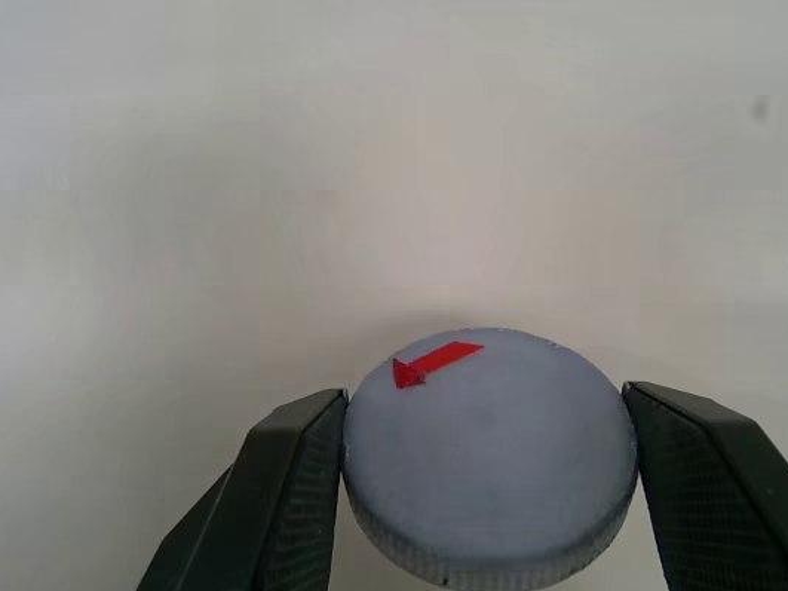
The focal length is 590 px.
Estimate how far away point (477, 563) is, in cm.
7.7
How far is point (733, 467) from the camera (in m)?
0.07
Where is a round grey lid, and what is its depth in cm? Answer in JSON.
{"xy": [491, 458], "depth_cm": 8.6}
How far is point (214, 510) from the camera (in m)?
0.06
